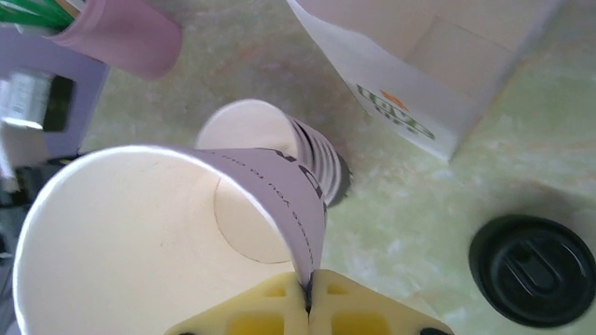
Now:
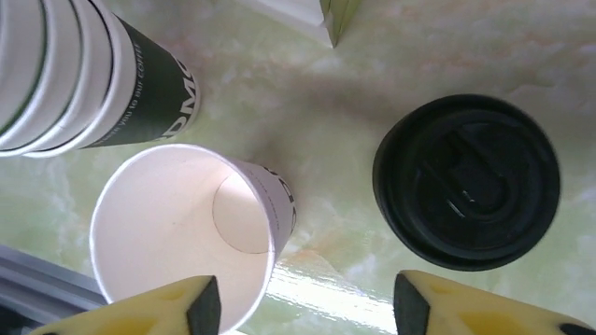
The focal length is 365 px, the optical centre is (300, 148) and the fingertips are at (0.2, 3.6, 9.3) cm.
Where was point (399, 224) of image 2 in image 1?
[487, 290]
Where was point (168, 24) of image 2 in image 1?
[336, 132]
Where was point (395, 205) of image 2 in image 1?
[485, 278]
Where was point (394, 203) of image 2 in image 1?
[485, 277]
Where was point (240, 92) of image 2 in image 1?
[380, 184]
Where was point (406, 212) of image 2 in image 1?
[493, 284]
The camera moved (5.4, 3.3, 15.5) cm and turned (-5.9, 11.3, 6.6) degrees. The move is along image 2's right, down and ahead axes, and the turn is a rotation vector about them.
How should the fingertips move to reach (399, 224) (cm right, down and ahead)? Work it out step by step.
Match in image 1: (487, 290)
Lens distortion: small, but the shift is too small to rely on once the turn is undone
Depth by eye ~ 18.2 cm
Right of the camera = (x - centre x) * depth / focal length = (399 - 300) * 18.2 / 365 = 4.9 cm
Down from the camera = (y - centre y) * depth / focal length = (224 - 148) * 18.2 / 365 = 3.8 cm
From the fingertips = (right, down, depth) - fingertips = (4.9, 3.8, 18.2) - (0.2, 3.6, 9.3) = (4.7, 0.2, 8.9) cm
Would the fingertips close on that exact spot? no
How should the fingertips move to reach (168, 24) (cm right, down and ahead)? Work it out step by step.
Match in image 1: (336, 132)
Lens distortion: small
Corrected for the turn = (336, 132) rotated by (5.9, -11.3, -6.6) degrees = (260, 94)
Parallax in x = 260 - 168 = 92 px
Pixels from centre = 260 - 300 = -40 px
Depth = (focal length * move right - pixels from centre * move ahead) / parallax = (365 * 5.4 - (-40) * 15.5) / 92 = (1971 - (-620)) / 92 = 2591 / 92 = 28.2 cm
Right of the camera = (x - centre x) * depth / focal length = (168 - 300) * 28.2 / 365 = -10.2 cm
Down from the camera = (y - centre y) * depth / focal length = (24 - 148) * 28.2 / 365 = -9.6 cm
From the fingertips = (right, down, depth) - fingertips = (-10.2, -9.6, 28.2) - (0.2, 3.6, 9.3) = (-10.4, -13.2, 18.9) cm
Would the fingertips close on that exact spot? no
